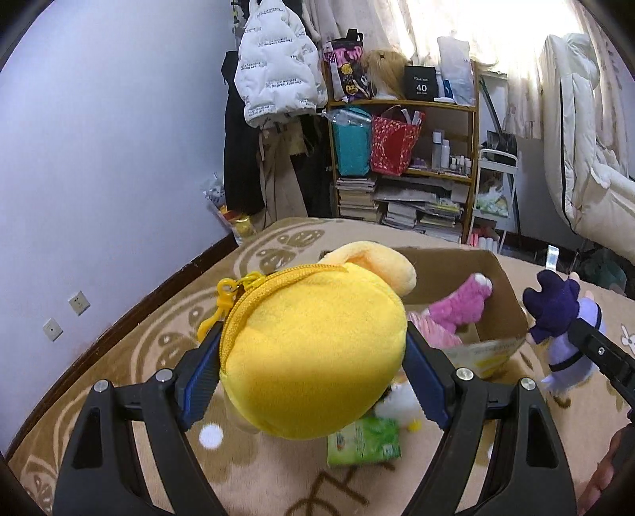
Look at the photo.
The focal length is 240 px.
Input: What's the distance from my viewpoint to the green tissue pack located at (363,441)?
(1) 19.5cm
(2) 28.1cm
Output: 1
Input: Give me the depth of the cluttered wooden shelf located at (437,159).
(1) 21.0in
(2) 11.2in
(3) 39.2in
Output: 3
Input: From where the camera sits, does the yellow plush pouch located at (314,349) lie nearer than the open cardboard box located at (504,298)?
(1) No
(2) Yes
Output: 2
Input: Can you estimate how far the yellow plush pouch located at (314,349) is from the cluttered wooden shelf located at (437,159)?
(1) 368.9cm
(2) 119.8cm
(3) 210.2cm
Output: 2
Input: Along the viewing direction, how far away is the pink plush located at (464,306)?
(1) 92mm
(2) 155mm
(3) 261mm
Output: 3
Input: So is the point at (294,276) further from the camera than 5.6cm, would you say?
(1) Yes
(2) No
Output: 1
